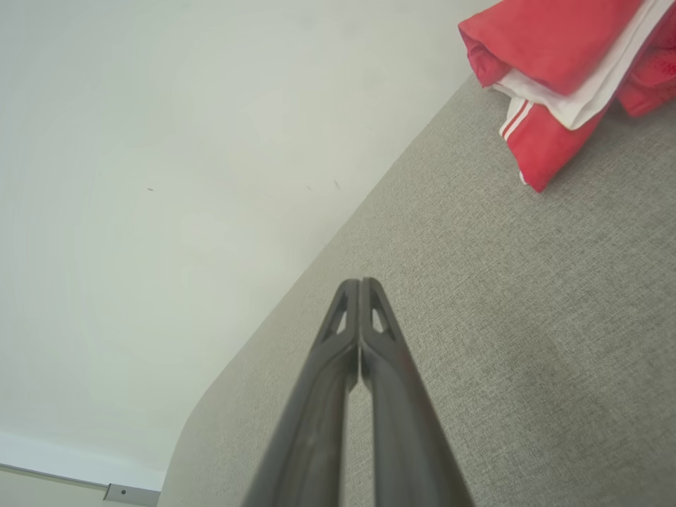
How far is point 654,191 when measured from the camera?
154 millimetres

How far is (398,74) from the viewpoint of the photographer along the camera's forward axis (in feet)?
1.703

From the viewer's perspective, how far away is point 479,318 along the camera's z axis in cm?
20.7

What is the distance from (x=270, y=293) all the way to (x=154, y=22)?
44.6 cm

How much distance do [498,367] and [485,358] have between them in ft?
0.036

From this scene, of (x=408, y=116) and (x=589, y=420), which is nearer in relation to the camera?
(x=589, y=420)

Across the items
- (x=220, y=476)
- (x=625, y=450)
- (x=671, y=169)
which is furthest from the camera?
(x=220, y=476)

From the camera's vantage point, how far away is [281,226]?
62.8cm

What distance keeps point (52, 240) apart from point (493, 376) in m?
0.704

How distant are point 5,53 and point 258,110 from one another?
1.058 feet

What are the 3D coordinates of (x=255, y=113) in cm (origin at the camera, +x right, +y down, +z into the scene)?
(-12.2, -20.7, 54.5)

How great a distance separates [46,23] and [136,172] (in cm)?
20.5

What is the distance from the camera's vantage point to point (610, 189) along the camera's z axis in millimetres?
176

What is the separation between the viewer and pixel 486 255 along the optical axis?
232 millimetres

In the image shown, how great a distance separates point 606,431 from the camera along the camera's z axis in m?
0.123

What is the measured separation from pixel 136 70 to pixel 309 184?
281 millimetres

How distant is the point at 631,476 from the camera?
11.0cm

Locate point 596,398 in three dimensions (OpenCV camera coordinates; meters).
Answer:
(0.111, 0.062, 0.132)

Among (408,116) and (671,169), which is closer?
(671,169)

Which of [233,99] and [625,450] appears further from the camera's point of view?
[233,99]

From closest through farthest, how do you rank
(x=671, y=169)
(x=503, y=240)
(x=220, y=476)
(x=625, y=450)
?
(x=625, y=450) → (x=671, y=169) → (x=503, y=240) → (x=220, y=476)

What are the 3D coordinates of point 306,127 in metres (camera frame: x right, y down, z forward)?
(-0.047, -0.192, 0.554)

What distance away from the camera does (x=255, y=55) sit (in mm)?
511
